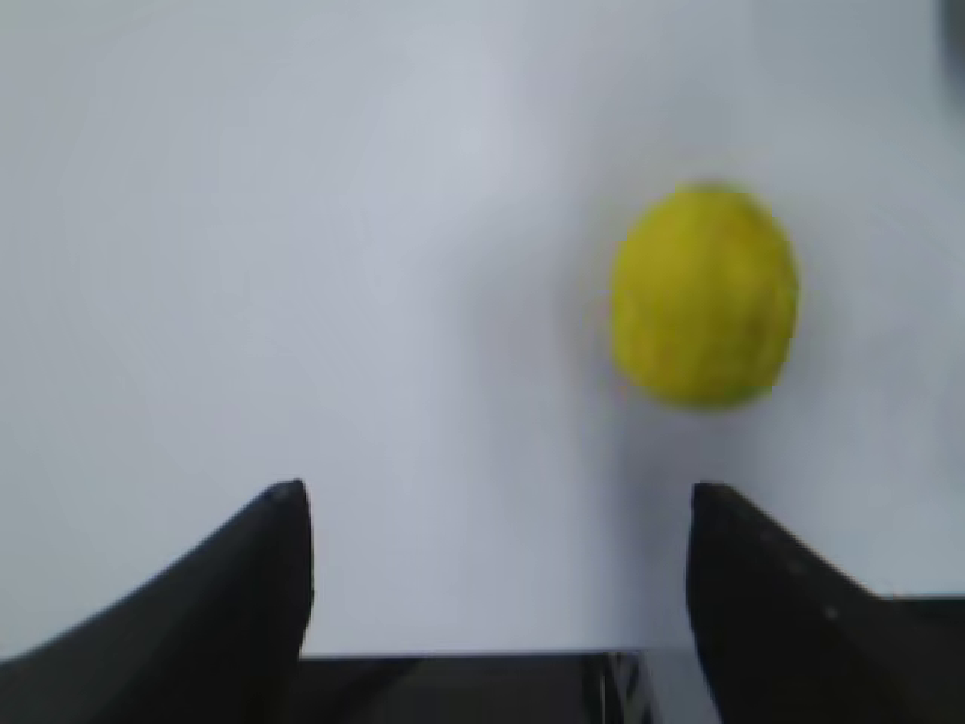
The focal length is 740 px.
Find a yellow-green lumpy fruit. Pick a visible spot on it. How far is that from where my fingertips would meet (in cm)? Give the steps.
Where the fingertips would meet: pixel (500, 541), depth ≈ 12.0 cm
Yellow-green lumpy fruit: pixel (706, 296), depth ≈ 22.3 cm
Ahead = object depth - fingertip depth = 22.3 - 12.0 = 10.3 cm
Right of the fingertips ≈ 6.4 cm
Down from the fingertips ≈ -4.6 cm
Straight-line distance = √(ahead² + right² + down²) = √(10.3² + 6.4² + (-4.6)²) = 13.0 cm
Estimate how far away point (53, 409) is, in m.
0.340
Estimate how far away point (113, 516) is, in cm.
34.8
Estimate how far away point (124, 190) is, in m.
0.311
